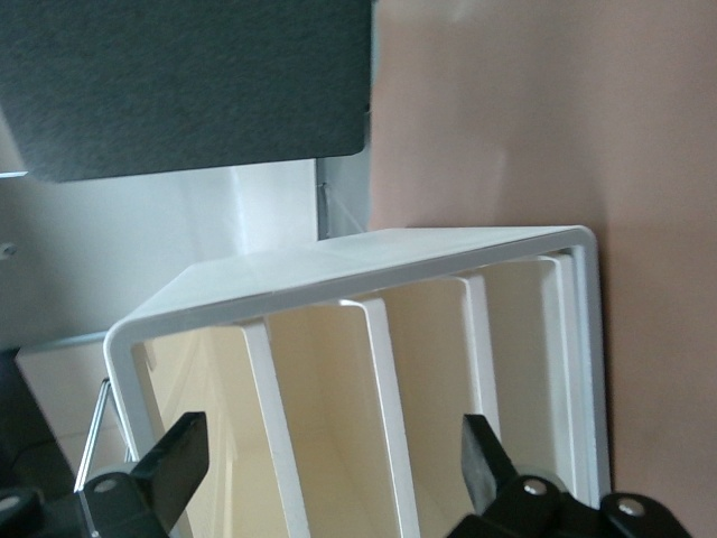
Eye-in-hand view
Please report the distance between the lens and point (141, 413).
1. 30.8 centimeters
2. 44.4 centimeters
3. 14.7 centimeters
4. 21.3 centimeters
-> 4.
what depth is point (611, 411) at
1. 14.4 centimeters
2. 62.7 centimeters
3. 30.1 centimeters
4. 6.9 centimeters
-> 3.
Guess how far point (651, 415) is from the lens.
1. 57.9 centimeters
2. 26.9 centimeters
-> 2.
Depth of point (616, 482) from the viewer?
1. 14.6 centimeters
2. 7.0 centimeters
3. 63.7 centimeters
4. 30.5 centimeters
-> 4.
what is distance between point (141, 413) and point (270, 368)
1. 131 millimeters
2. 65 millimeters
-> 2.
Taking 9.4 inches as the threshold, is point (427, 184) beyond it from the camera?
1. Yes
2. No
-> 1.
